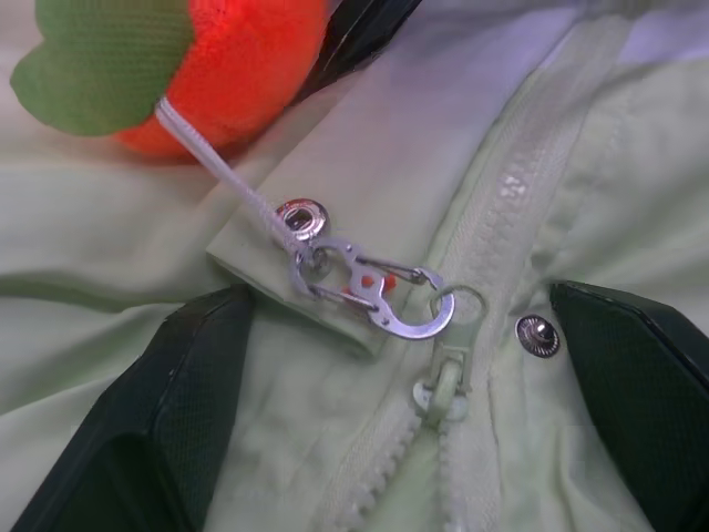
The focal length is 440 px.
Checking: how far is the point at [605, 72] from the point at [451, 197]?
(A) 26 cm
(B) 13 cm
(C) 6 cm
C
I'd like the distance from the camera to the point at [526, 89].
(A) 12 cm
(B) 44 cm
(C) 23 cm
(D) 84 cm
A
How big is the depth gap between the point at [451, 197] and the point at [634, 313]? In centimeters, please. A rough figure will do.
3 cm
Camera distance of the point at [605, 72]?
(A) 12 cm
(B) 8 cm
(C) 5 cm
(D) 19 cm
A
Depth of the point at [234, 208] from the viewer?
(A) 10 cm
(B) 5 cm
A
